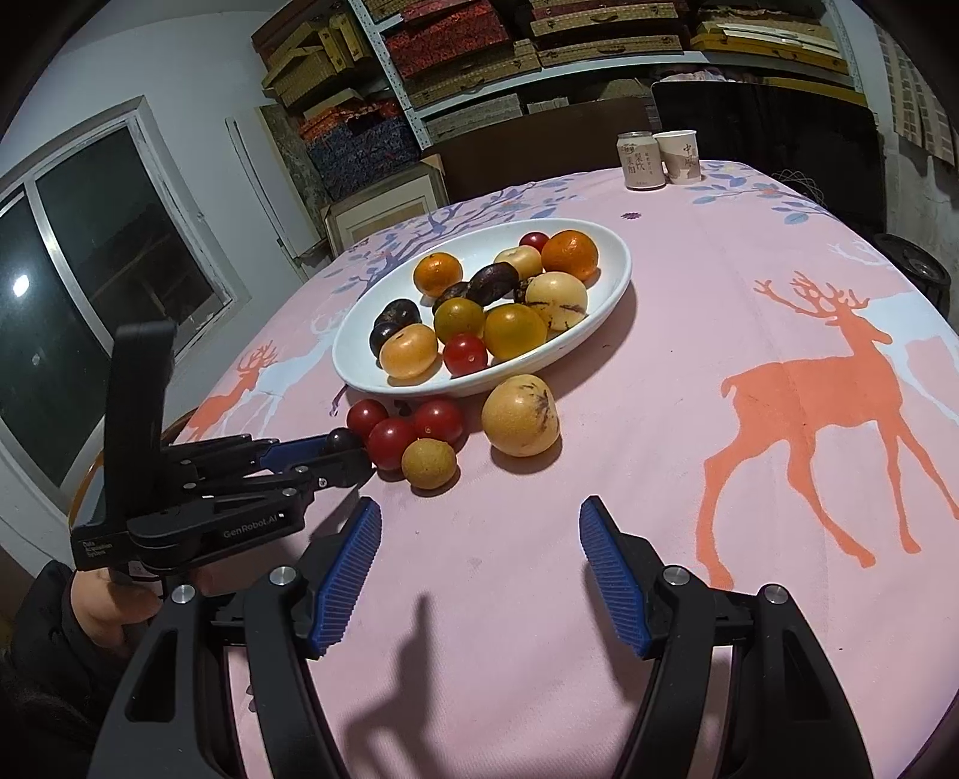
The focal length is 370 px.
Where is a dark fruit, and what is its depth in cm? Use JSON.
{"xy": [497, 280], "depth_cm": 25.1}
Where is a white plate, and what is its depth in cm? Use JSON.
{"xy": [478, 247], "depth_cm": 37.6}
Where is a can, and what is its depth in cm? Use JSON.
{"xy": [637, 150], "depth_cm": 40.2}
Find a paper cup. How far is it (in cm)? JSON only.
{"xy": [677, 144], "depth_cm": 37.9}
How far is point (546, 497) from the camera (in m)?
0.169
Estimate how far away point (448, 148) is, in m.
1.194
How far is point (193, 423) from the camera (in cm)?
37.5
